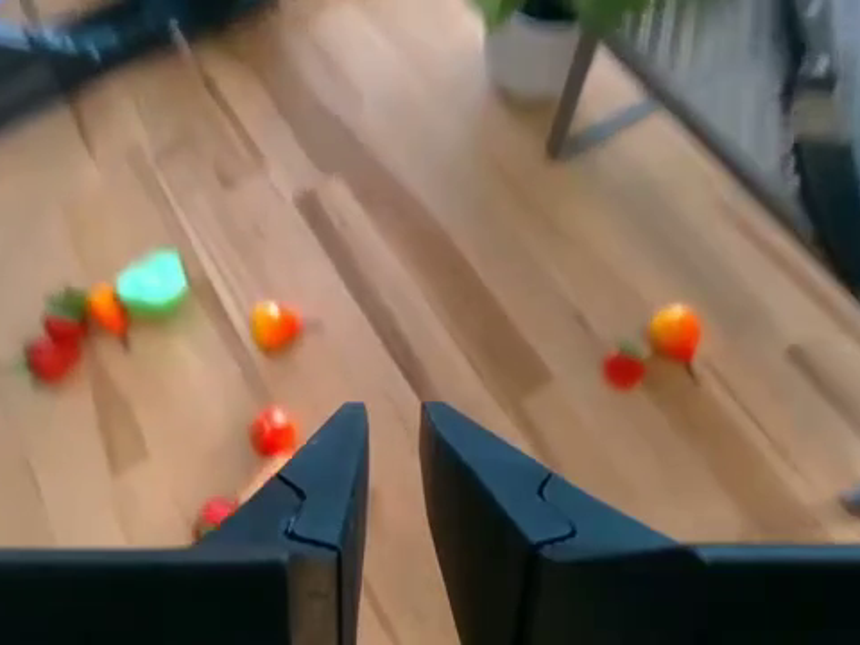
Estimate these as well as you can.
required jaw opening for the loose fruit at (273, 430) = 31 millimetres
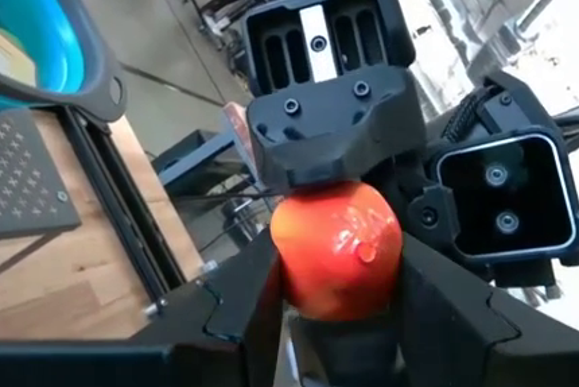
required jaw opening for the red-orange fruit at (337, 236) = 26 millimetres
